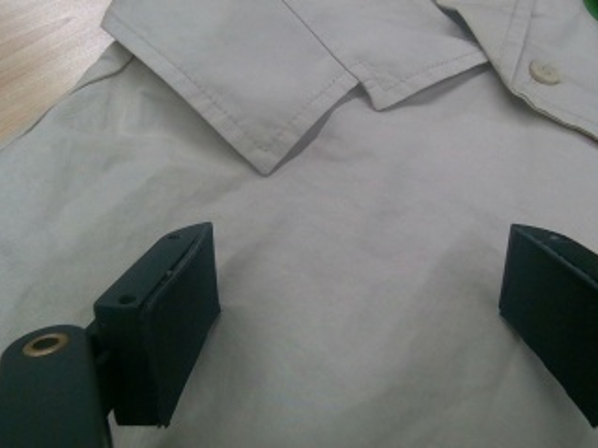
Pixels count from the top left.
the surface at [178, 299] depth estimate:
0.074m
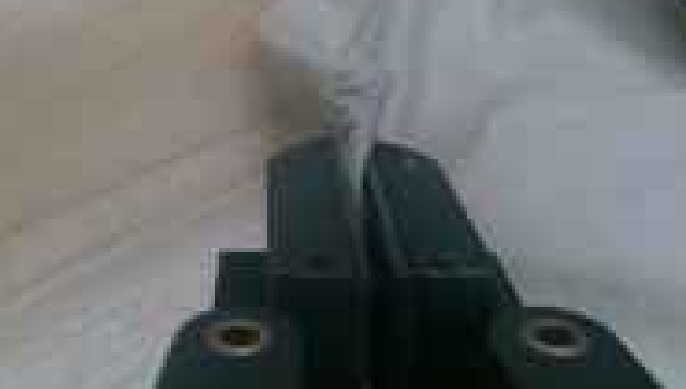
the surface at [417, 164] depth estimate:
0.095m
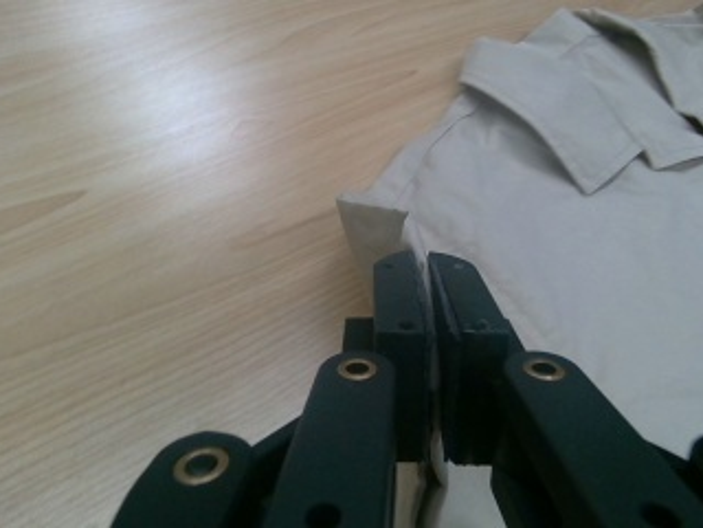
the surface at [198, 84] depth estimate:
0.238m
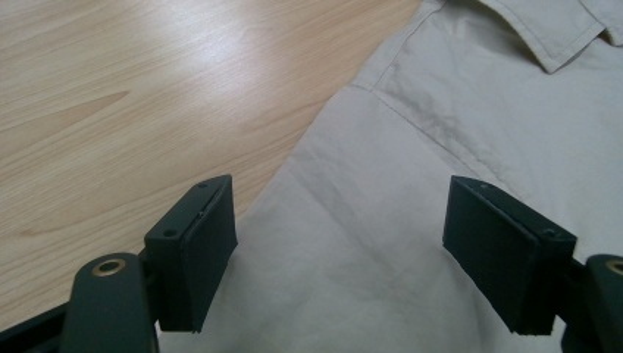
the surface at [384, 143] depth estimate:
0.139m
